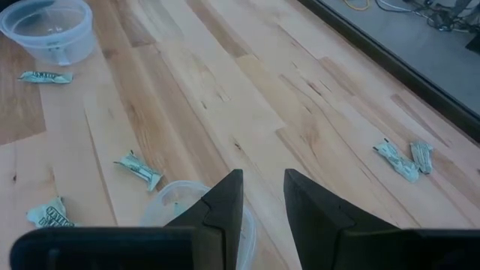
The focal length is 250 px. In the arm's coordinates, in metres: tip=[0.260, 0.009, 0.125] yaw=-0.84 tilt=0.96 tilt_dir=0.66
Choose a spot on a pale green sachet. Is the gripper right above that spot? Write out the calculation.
Pale green sachet: pixel (130, 162)
Going straight down, the gripper lands at: (236, 244)
Gap right in the image ≈ -0.115 m
Gap up in the image ≈ 0.077 m
Image right, in the arm's axes = (cos(yaw), sin(yaw)) = (cos(-0.84), sin(-0.84)) = (0.667, -0.745)
Image up, in the arm's axes = (-sin(yaw), cos(yaw)) = (0.745, 0.667)
Move = gap right × image right + gap up × image up = -0.115 × (0.667, -0.745) + 0.077 × (0.745, 0.667) = (-0.019, 0.137) m
Goal = tip + move = (0.260, 0.009) + (-0.019, 0.137) = (0.241, 0.146) m
Distance to move = √((-0.019)² + 0.137²) = 0.138 m
Lined up (within 0.02 m)? 0.138 ≥ 0.02, so no
